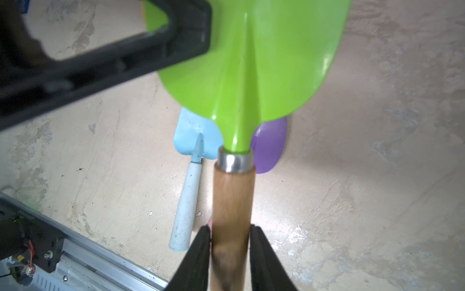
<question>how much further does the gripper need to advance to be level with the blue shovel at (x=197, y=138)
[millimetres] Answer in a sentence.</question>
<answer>The fingertips would draw level with the blue shovel at (x=197, y=138) after a forward move of 146 mm.</answer>
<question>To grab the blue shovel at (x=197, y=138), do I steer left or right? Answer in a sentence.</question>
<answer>The lateral correction needed for the blue shovel at (x=197, y=138) is to the left.</answer>
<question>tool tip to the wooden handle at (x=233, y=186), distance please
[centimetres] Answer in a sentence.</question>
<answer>Measured at the fingertips, my distance to the wooden handle at (x=233, y=186) is 3.6 cm.</answer>
